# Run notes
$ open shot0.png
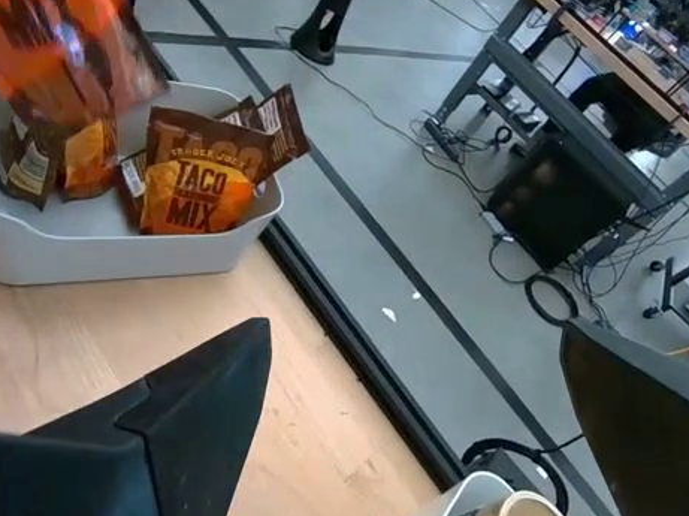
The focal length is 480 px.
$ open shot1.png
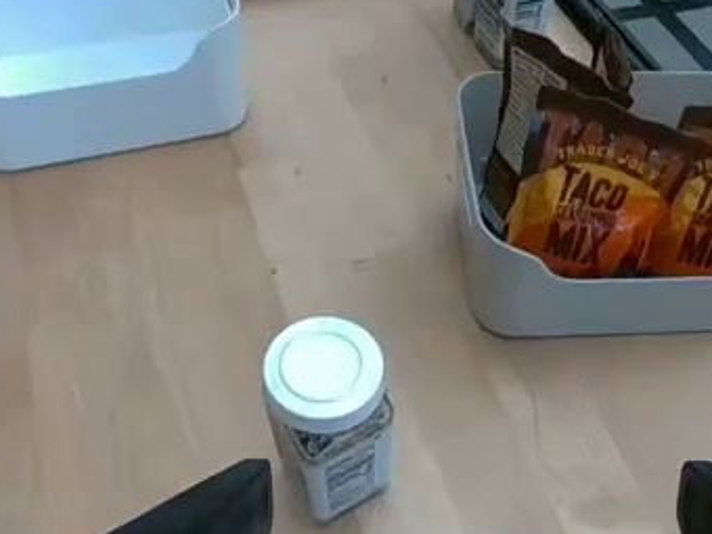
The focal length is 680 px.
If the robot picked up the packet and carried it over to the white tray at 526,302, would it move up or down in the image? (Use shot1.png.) Down.
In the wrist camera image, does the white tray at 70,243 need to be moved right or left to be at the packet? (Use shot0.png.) Right.
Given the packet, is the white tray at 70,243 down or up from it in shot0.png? Down.
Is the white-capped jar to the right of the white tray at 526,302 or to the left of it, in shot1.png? Left.
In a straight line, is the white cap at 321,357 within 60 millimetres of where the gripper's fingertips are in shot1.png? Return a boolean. False
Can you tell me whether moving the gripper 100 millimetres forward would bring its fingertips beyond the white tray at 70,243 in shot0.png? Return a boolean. False
